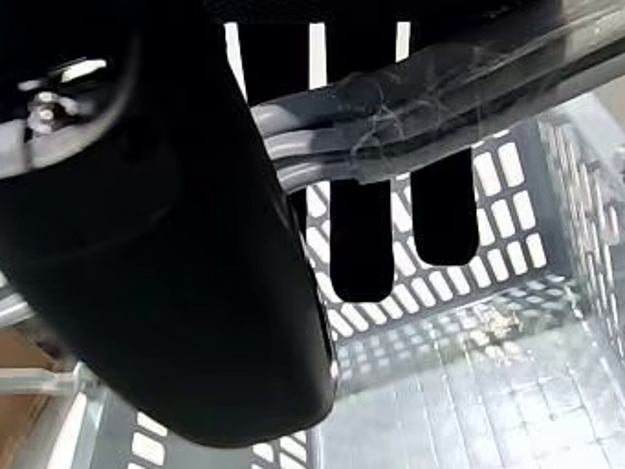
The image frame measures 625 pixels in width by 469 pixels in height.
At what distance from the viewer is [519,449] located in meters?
0.338

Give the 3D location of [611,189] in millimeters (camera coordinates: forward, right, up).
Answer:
(215, 117, 18)

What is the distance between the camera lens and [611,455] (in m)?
0.310

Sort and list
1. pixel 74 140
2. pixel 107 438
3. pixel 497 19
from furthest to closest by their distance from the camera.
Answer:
1. pixel 107 438
2. pixel 497 19
3. pixel 74 140

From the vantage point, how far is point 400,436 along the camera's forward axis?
1.246 ft

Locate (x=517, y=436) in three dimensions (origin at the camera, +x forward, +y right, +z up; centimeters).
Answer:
(34.3, 12.3, -12.1)

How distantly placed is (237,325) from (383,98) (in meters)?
0.042

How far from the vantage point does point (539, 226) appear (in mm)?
403

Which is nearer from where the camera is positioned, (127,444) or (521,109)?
(521,109)

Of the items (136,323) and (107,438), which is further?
(107,438)

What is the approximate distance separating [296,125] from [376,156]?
0.045ft

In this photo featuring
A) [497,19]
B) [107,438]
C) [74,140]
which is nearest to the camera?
[74,140]

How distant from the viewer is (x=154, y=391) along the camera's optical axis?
0.217ft

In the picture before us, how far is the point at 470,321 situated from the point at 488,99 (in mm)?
342

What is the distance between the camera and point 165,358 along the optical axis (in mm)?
63

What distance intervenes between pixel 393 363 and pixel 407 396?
0.087 ft

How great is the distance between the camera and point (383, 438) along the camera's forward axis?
1.261ft

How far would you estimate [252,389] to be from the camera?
2.72 inches

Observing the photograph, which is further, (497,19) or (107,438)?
(107,438)

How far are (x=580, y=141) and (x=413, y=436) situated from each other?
8.78 inches

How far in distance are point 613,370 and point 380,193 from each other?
0.298 metres

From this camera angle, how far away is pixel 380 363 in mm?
417

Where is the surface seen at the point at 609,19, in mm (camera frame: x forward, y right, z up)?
(76, 42, 31)
